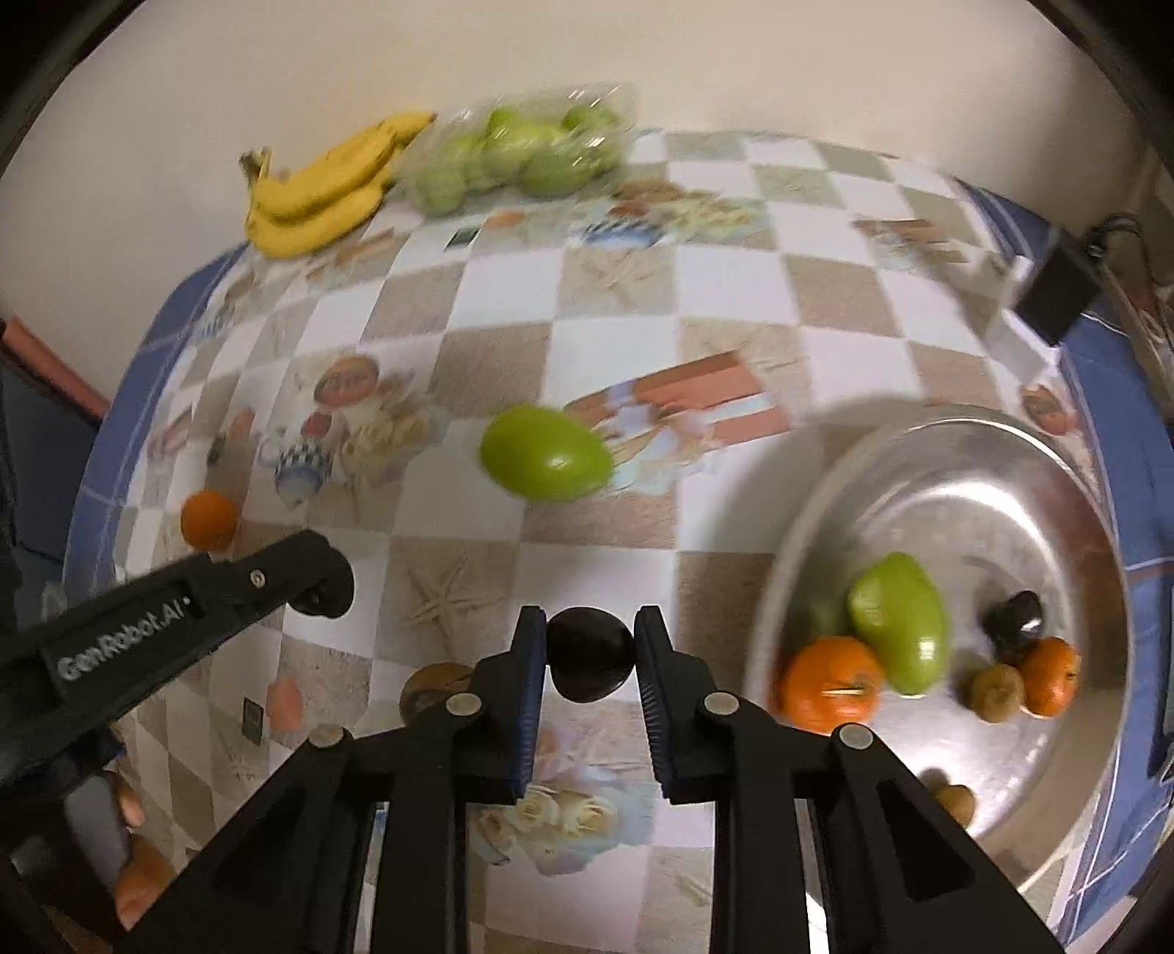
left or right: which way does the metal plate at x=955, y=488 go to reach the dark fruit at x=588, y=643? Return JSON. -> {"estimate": "left"}
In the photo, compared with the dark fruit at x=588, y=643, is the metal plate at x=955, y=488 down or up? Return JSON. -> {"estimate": "up"}
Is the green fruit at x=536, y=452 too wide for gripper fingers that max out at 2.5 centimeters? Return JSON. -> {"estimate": true}
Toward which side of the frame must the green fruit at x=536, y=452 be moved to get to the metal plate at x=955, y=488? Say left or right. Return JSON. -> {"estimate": "right"}
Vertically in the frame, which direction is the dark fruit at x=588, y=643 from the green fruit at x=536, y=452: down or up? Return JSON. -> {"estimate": "down"}
